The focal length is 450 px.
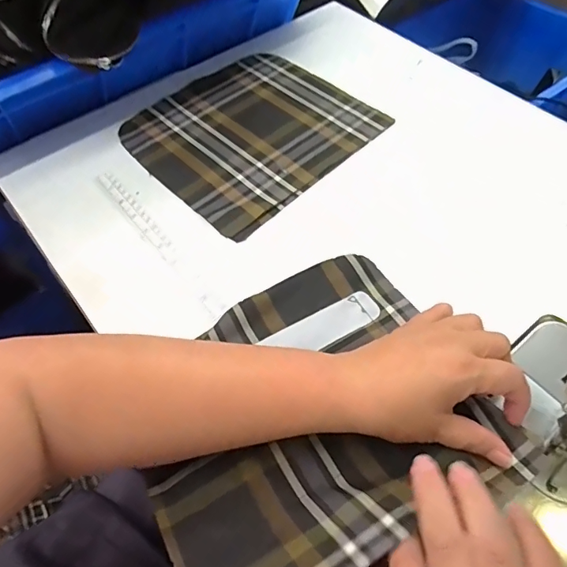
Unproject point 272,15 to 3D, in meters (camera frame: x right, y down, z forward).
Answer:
(-0.016, -0.382, 0.646)

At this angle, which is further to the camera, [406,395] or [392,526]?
[406,395]

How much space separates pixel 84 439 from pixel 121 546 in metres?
0.22

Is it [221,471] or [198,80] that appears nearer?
[221,471]

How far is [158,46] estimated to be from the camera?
1.780ft

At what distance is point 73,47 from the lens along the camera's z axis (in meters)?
0.48

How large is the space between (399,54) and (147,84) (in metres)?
0.33

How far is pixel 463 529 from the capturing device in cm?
22.5

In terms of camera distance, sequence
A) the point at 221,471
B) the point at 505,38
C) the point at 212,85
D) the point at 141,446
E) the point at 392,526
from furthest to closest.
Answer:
the point at 505,38 > the point at 212,85 > the point at 221,471 > the point at 141,446 > the point at 392,526

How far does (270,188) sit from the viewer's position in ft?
1.56

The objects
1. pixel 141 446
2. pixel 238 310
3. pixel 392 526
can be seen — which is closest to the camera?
pixel 392 526

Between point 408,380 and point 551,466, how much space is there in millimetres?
122

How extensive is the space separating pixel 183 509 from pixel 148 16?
490 millimetres

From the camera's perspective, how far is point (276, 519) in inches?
11.44

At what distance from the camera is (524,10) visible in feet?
3.13

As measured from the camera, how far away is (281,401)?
297 mm

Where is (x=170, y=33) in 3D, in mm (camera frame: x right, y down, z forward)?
(-135, -297, 539)

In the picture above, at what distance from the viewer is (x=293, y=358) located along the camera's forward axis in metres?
0.31

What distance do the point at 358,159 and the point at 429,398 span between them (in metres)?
0.29

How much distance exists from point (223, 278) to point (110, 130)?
0.870ft

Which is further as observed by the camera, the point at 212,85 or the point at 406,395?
the point at 212,85

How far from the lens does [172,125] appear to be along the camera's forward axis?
53.9 cm

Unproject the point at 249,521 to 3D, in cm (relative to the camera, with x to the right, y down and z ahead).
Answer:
(-2.2, 15.3, 29.2)
